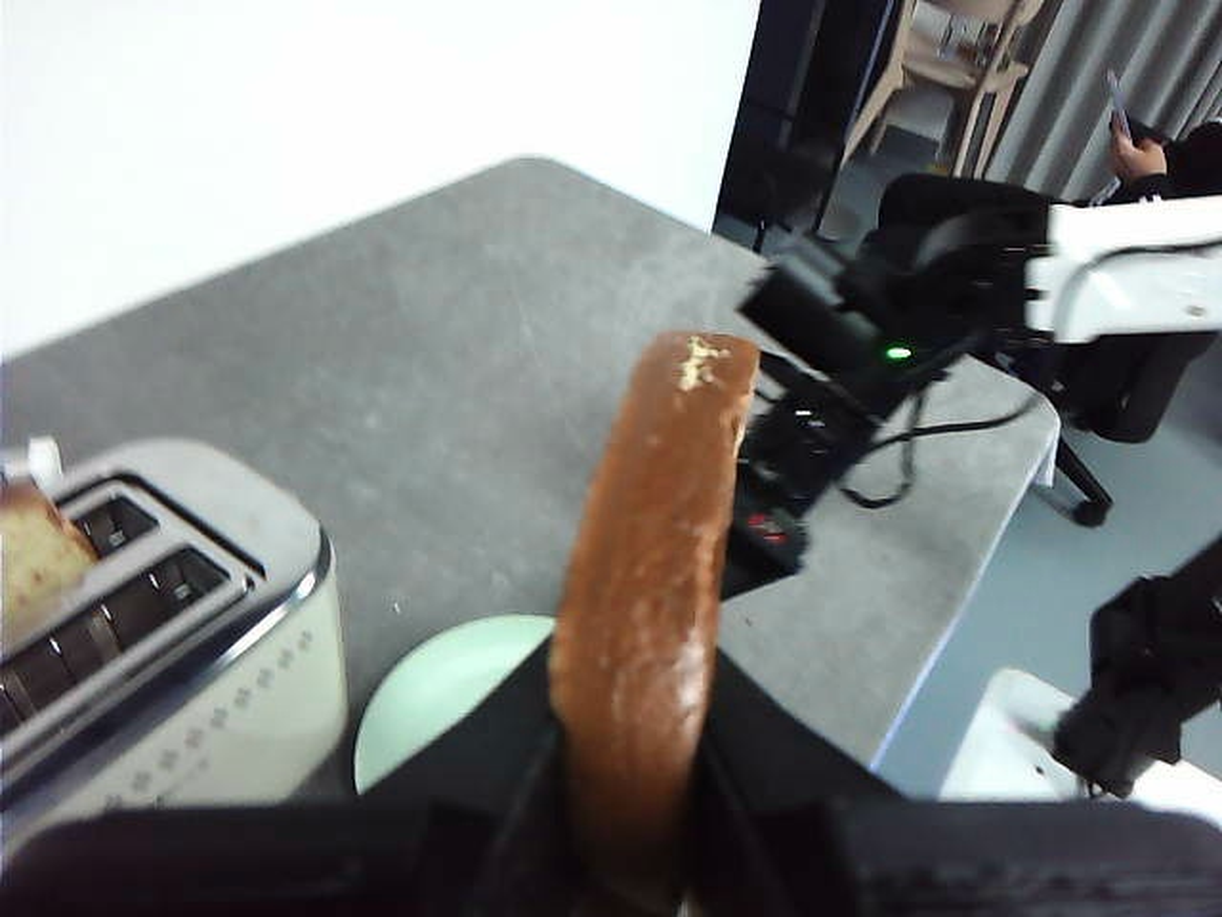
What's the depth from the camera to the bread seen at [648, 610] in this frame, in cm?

8

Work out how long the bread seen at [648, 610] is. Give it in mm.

63

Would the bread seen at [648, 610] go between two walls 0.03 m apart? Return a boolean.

true

